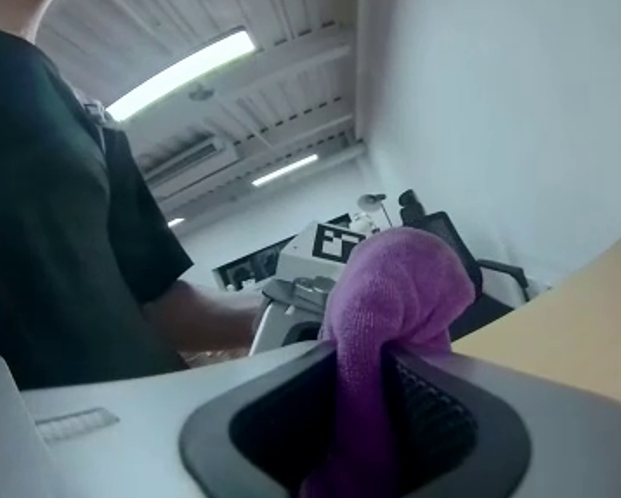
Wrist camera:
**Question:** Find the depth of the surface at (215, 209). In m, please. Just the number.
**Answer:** 3.90

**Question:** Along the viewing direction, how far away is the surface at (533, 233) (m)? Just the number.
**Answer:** 0.96

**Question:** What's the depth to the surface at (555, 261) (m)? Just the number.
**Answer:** 0.87

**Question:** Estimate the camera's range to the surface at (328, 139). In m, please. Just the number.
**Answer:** 3.51

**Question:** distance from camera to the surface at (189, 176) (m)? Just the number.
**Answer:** 3.39

